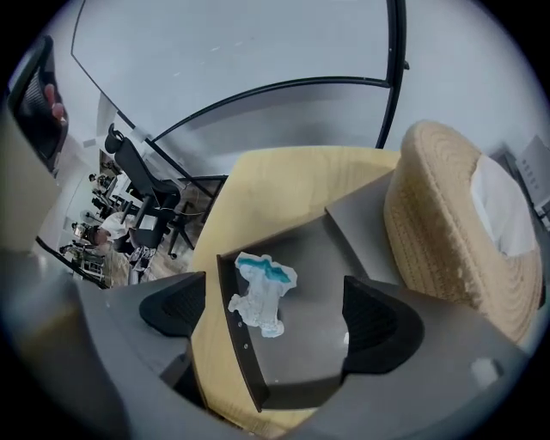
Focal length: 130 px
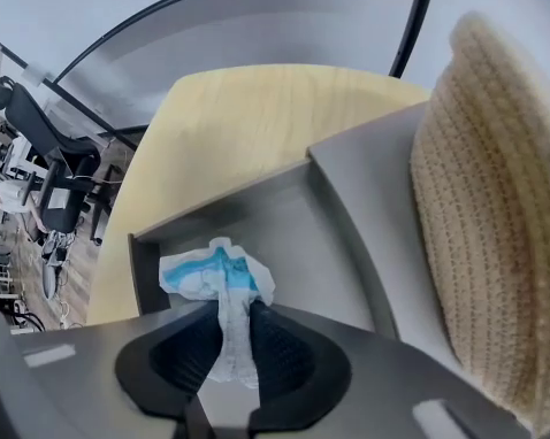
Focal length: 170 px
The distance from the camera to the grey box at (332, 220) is 5.8 inches.
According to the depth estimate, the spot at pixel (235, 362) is 3.7 inches from the camera.
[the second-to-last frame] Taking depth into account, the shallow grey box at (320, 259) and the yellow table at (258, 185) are 7.5 inches apart.
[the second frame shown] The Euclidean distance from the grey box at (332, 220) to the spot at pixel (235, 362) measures 5.1 inches.
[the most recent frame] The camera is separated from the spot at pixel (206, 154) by 7.2 inches.
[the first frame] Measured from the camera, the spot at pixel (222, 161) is 44.1 inches away.
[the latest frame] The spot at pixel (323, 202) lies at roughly 5.9 inches from the camera.
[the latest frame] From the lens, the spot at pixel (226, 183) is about 6.8 inches away.
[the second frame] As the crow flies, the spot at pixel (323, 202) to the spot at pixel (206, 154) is 5.5 inches.
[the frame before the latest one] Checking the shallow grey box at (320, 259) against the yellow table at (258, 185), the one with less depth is the shallow grey box.
